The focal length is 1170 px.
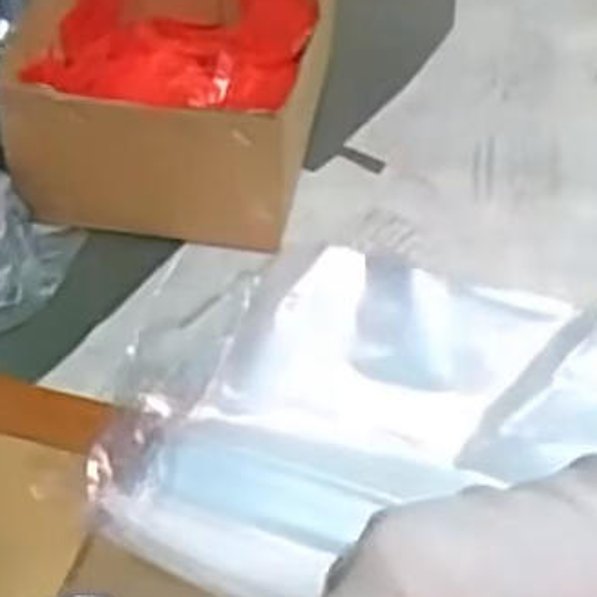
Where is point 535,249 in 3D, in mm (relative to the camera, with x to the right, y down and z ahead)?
(126, -26, 621)

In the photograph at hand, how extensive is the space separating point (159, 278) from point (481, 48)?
291 millimetres

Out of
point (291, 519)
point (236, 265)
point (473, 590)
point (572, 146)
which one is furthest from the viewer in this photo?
point (572, 146)

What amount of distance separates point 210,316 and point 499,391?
0.14 meters

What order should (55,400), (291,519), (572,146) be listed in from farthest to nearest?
(572,146), (55,400), (291,519)

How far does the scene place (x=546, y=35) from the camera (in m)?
0.77

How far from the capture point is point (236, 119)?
1.827 ft

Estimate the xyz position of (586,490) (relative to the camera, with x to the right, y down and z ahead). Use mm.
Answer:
(66, 44, 270)

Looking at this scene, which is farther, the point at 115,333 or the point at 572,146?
the point at 572,146

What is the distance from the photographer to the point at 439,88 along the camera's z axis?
2.365 ft

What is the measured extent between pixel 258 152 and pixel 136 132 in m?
0.06

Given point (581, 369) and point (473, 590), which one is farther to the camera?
point (581, 369)

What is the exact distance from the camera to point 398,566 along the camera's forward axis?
0.841 feet

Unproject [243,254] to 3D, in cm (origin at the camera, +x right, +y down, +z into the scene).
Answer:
(-2.9, -2.3, 61.4)

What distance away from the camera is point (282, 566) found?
461 mm

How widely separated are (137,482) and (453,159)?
0.29 m

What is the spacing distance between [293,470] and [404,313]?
11.4 cm

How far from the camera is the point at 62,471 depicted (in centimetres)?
51.2

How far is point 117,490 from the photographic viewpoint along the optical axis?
1.619 ft

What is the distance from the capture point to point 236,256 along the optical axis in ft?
2.00

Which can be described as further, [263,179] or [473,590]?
[263,179]

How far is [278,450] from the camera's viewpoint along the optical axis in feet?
1.66

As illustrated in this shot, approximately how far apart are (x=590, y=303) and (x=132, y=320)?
22.8 centimetres
